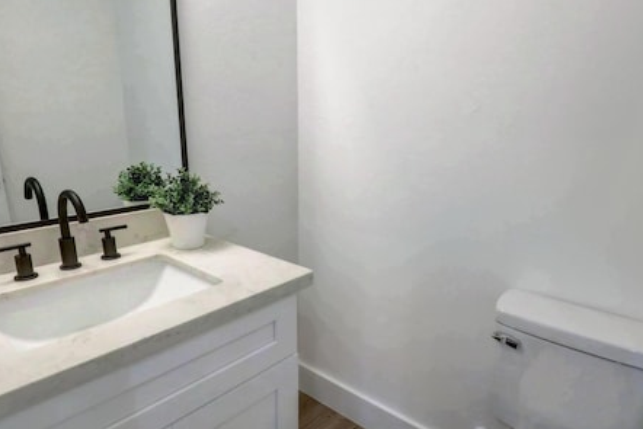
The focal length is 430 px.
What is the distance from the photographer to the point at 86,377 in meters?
0.73

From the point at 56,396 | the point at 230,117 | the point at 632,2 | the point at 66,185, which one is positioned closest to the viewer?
the point at 56,396

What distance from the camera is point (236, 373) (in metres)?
1.00

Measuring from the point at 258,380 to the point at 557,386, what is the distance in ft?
2.50

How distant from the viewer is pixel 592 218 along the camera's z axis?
42.4 inches

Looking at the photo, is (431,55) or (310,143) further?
(310,143)

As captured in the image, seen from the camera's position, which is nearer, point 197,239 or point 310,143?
point 197,239

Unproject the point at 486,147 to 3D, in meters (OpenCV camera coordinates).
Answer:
(0.49, -0.19, 1.23)

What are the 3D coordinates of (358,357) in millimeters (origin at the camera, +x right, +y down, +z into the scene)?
(157, 590, 1732)

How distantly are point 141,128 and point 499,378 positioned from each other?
129 centimetres

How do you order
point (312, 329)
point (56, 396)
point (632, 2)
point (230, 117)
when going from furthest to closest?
1. point (312, 329)
2. point (230, 117)
3. point (632, 2)
4. point (56, 396)

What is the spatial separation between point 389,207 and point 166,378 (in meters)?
0.91

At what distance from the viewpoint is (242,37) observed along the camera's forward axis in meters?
1.49

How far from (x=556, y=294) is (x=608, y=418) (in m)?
0.32

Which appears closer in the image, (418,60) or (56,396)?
(56,396)

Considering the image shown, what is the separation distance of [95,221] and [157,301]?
0.98 ft

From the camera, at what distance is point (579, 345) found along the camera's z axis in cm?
99

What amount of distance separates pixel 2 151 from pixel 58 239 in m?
0.25

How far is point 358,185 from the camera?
1.57 m

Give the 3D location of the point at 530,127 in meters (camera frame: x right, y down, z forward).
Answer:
(0.57, -0.24, 1.14)

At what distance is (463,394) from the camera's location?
56.0 inches

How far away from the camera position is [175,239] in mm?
1275

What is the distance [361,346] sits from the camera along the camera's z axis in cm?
171
